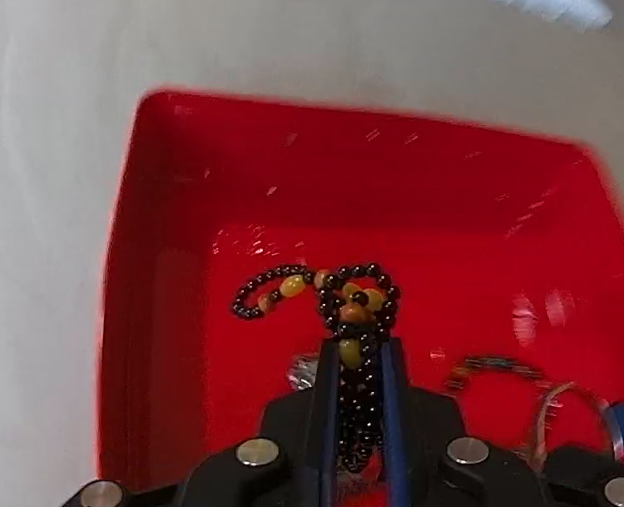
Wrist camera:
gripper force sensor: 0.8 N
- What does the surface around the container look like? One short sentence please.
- It's a plain, pale grey surface.
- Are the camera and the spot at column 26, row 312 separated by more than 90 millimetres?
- yes
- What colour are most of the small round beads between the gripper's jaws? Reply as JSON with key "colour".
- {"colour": "black"}
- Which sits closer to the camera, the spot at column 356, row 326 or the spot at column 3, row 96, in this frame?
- The closer one is the spot at column 356, row 326.
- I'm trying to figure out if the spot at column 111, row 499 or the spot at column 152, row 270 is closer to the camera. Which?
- Pretty sure it's the spot at column 111, row 499.
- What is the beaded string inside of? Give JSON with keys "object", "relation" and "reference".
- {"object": "beaded string", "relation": "in", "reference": "red tray"}
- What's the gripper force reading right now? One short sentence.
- The gripper force sensor reads 0.8 N.
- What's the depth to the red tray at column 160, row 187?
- 244 millimetres or so.
